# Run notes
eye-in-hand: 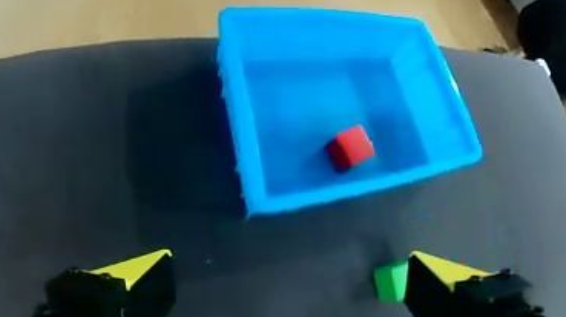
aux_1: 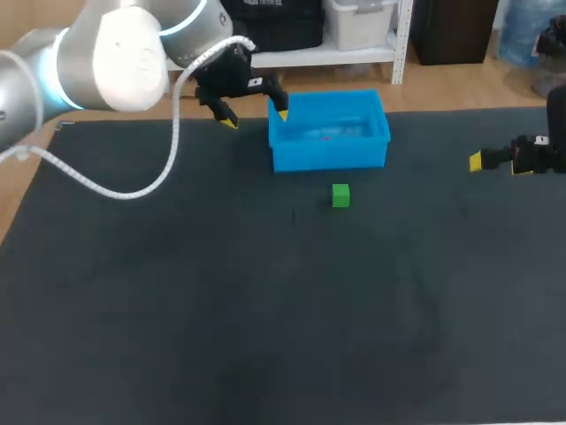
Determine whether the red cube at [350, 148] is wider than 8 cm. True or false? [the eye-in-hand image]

false

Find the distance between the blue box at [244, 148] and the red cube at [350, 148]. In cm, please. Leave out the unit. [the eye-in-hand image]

10.6

